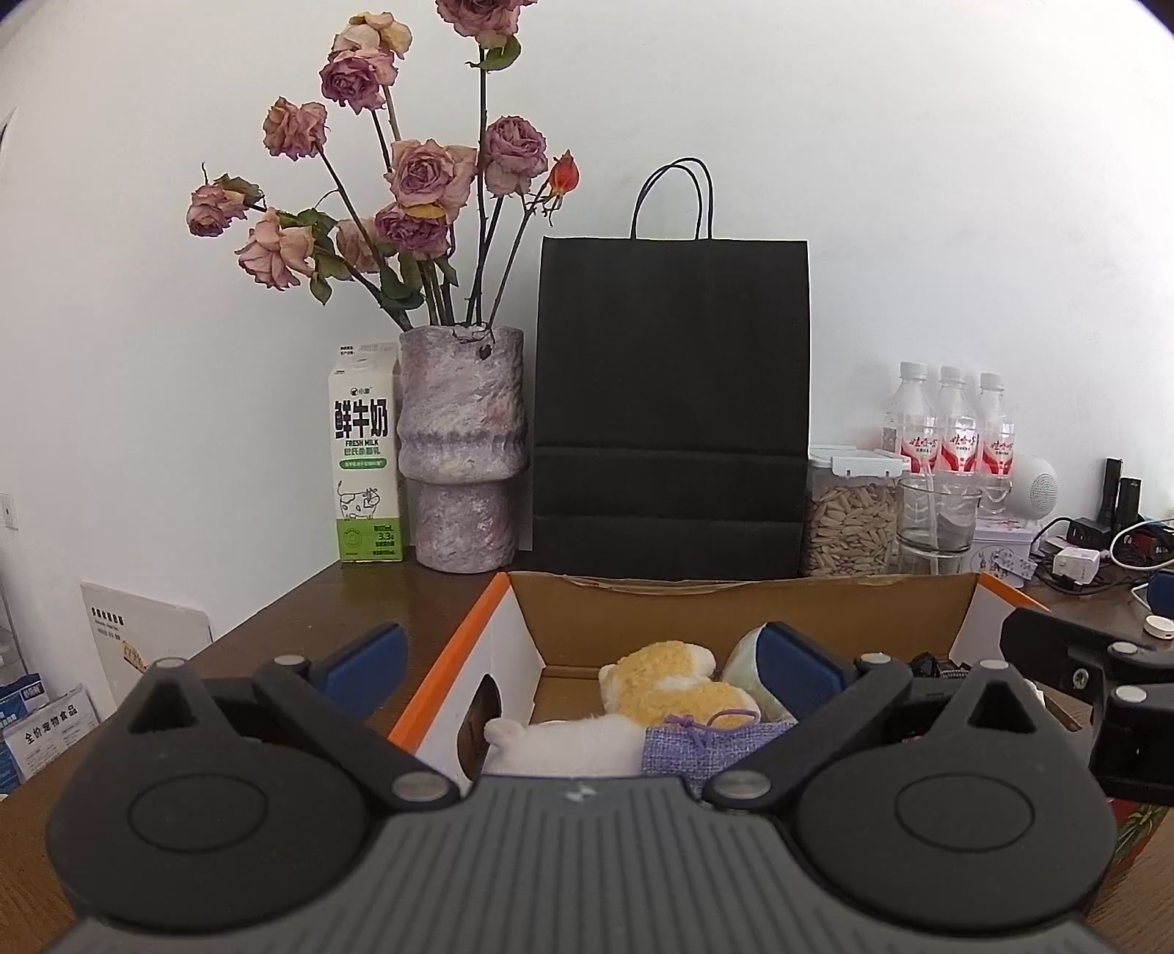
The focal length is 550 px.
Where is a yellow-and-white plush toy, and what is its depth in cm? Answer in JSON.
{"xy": [668, 687], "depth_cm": 23.0}
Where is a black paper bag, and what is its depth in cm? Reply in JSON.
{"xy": [672, 412], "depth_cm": 49.2}
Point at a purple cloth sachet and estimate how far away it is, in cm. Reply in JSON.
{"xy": [698, 742], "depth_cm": 18.8}
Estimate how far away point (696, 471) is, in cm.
49.6
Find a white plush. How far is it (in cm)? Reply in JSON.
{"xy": [566, 745], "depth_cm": 20.2}
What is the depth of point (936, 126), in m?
0.493
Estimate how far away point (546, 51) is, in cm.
53.1
